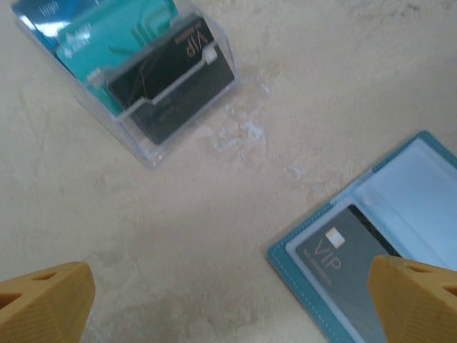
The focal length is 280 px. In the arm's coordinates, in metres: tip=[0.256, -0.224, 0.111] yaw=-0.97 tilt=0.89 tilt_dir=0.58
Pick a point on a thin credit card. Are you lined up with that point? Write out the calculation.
Thin credit card: at (335, 257)
Where the gripper would land if lowered vertically: (225, 284)
Error right in the picture ≈ 0.071 m
Error up in the picture ≈ 0.015 m
Picture right, in the arm's axes = (cos(yaw), sin(yaw)) = (cos(-0.97), sin(-0.97)) = (0.565, -0.825)
Picture up, in the arm's axes = (-sin(yaw), cos(yaw)) = (0.825, 0.565)
Move = error right × picture right + error up × picture up = 0.071 × (0.565, -0.825) + 0.015 × (0.825, 0.565) = (0.052, -0.050) m
Goal = tip + move = (0.256, -0.224) + (0.052, -0.050) = (0.308, -0.274) m
Length of the move = √(0.052² + (-0.050)²) = 0.072 m
Lined up (within 0.02 m)? 0.072 ≥ 0.02, so no
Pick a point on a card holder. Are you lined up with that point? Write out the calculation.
Card holder: at (407, 194)
Where the gripper would land if lowered vertically: (225, 284)
Error right in the picture ≈ 0.129 m
Error up in the picture ≈ 0.059 m
Picture right, in the arm's axes = (cos(yaw), sin(yaw)) = (cos(-0.97), sin(-0.97)) = (0.565, -0.825)
Picture up, in the arm's axes = (-sin(yaw), cos(yaw)) = (0.825, 0.565)
Move = error right × picture right + error up × picture up = 0.129 × (0.565, -0.825) + 0.059 × (0.825, 0.565) = (0.122, -0.073) m
Goal = tip + move = (0.256, -0.224) + (0.122, -0.073) = (0.378, -0.297) m
Length of the move = √(0.122² + (-0.073)²) = 0.142 m
Lined up (within 0.02 m)? 0.142 ≥ 0.02, so no
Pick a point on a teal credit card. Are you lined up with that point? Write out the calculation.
Teal credit card: at (107, 36)
Where the gripper would land if lowered vertically: (225, 284)
Error right in the picture ≈ -0.082 m
Error up in the picture ≈ 0.155 m
Picture right, in the arm's axes = (cos(yaw), sin(yaw)) = (cos(-0.97), sin(-0.97)) = (0.565, -0.825)
Picture up, in the arm's axes = (-sin(yaw), cos(yaw)) = (0.825, 0.565)
Move = error right × picture right + error up × picture up = -0.082 × (0.565, -0.825) + 0.155 × (0.825, 0.565) = (0.082, 0.155) m
Goal = tip + move = (0.256, -0.224) + (0.082, 0.155) = (0.338, -0.069) m
Length of the move = √(0.082² + 0.155²) = 0.175 m
Lined up (within 0.02 m)? 0.175 ≥ 0.02, so no
